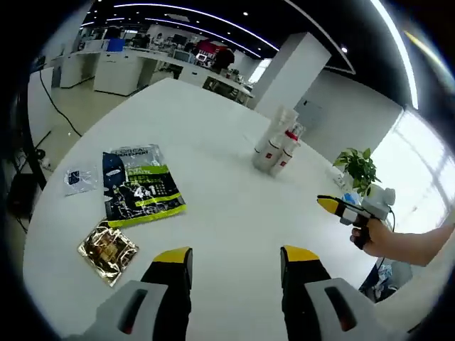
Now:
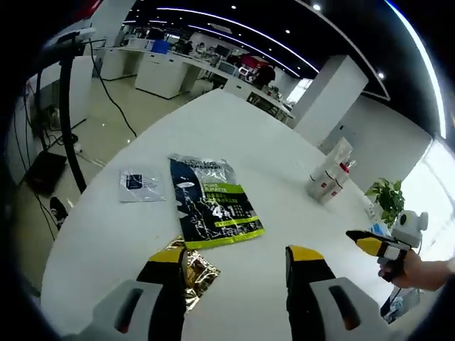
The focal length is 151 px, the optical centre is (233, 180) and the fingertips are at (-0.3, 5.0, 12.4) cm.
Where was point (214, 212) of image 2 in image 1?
[135, 193]
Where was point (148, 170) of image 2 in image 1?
[86, 166]
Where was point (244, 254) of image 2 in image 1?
[167, 231]
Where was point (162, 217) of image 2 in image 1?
[93, 203]
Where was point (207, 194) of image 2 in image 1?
[130, 178]
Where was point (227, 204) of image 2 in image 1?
[149, 185]
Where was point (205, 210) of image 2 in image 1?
[127, 192]
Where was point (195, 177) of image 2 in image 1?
[122, 164]
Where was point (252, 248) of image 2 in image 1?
[176, 224]
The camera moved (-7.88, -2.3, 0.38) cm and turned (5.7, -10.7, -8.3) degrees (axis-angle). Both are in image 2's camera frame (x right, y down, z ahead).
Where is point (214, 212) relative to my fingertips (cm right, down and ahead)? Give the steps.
Same point in image 1: (135, 193)
Lens distortion: too large to triangulate
Depth by eye ≈ 19.7 cm
Right of the camera = (x - centre x) * depth / focal length = (214 - 233) * 19.7 / 151 = -2.5 cm
Down from the camera = (y - centre y) * depth / focal length = (212 - 180) * 19.7 / 151 = 4.2 cm
From the fingertips = (right, down, depth) - fingertips = (-2.5, 4.2, 19.7) - (-0.3, 5.0, 12.4) = (-2.2, -0.8, 7.3) cm
Between the fingers? no
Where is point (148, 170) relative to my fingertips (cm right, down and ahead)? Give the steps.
Same point in image 1: (86, 166)
Lens distortion: too large to triangulate
Depth by eye ≈ 18.5 cm
Right of the camera ≈ -11.8 cm
Down from the camera ≈ -1.3 cm
From the fingertips = (right, down, depth) - fingertips = (-11.8, -1.3, 18.5) - (-0.3, 5.0, 12.4) = (-11.5, -6.3, 6.1) cm
Between the fingers? no
